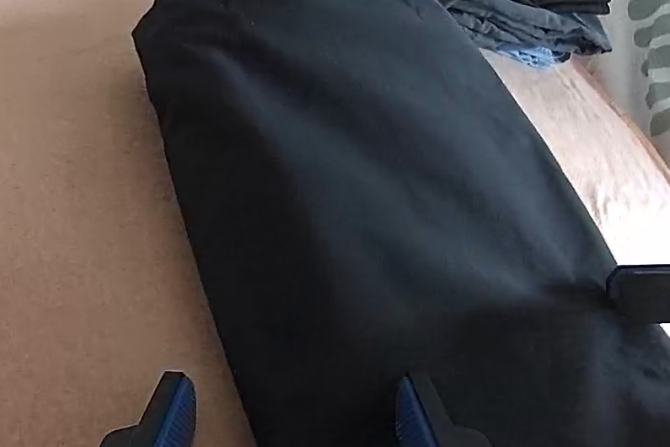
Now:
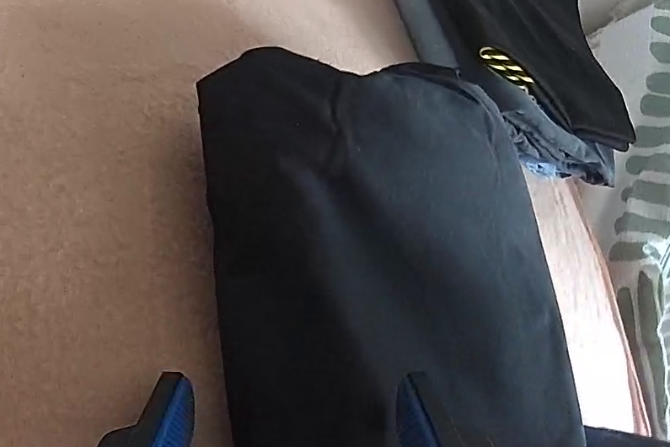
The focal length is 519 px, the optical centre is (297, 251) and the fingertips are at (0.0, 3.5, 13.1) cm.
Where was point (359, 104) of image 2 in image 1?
[244, 2]
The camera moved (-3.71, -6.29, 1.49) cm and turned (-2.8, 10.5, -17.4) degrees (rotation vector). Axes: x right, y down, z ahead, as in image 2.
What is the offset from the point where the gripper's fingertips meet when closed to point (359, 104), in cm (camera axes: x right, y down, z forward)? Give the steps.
In image 1: (244, 2)
Lens distortion: too large to triangulate
Depth by eye ≈ 14.9 cm
Right of the camera ≈ 1.9 cm
Down from the camera ≈ -4.4 cm
From the fingertips = (right, down, depth) − fingertips = (1.9, -4.4, 14.9) − (0.0, 3.5, 13.1) = (1.9, -7.9, 1.8) cm
Is that point where the fingertips would close? no
